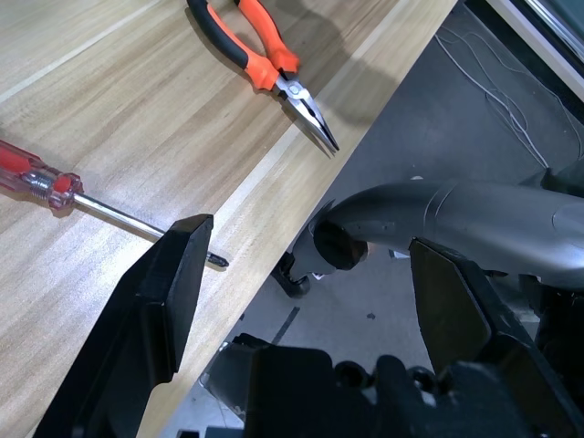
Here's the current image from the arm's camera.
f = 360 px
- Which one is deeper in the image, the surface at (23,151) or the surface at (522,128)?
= surface at (522,128)
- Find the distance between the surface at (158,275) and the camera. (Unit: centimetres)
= 8.6
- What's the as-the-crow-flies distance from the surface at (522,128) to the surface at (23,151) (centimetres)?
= 173.2
